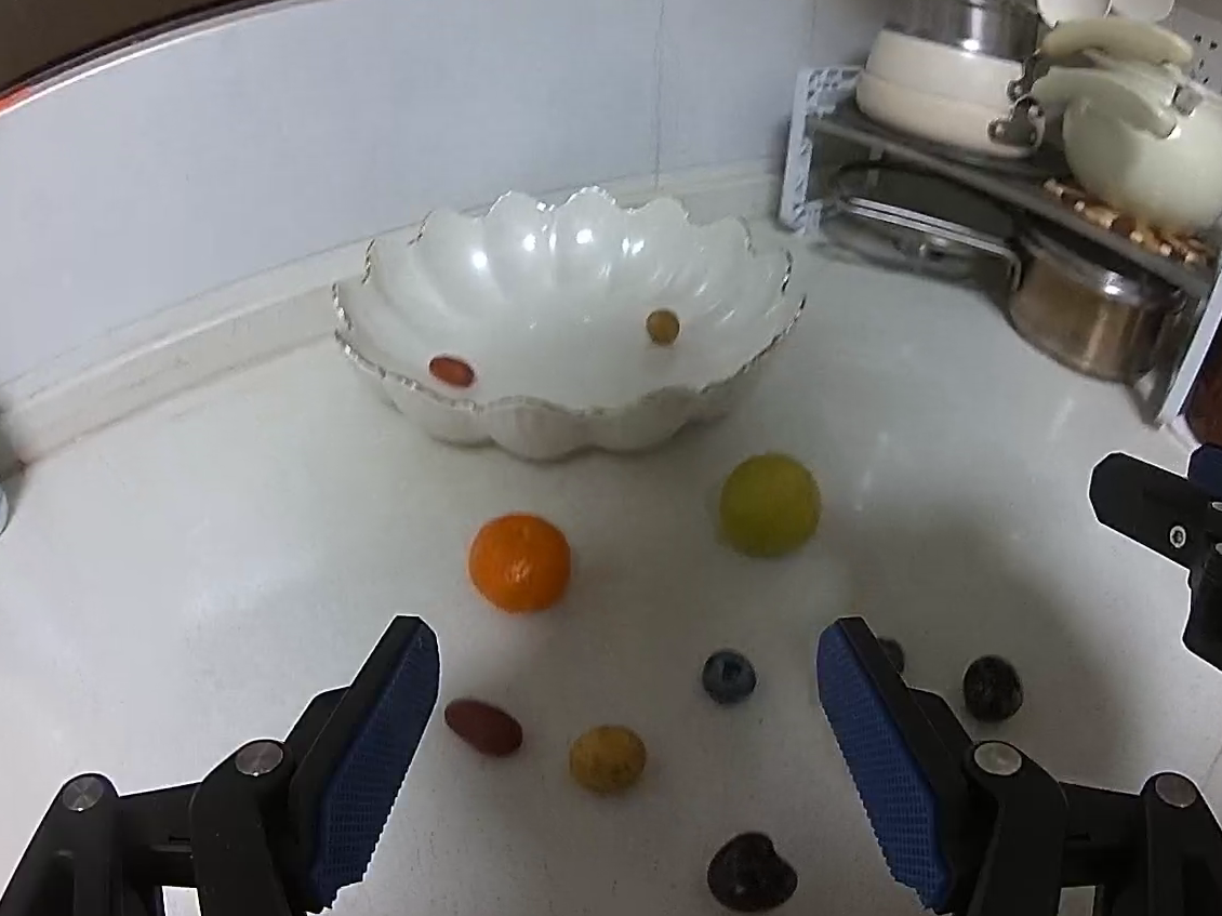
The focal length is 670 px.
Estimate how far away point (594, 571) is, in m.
0.308
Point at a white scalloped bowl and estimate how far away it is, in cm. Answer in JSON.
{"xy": [535, 293], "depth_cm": 48.6}
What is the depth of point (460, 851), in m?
0.206
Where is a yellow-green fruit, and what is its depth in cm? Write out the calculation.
Location: (770, 503)
Opposite edges: (769, 454), (769, 556)
Span in the image = 556 − 454 = 102 px
Actual span ≈ 4.7 cm
Depth = focal length × actual span / span in the image = 670 × 4.7 / 102 = 30.9 cm
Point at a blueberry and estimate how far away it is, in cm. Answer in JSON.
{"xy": [992, 684], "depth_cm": 23.6}
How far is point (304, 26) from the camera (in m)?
0.334
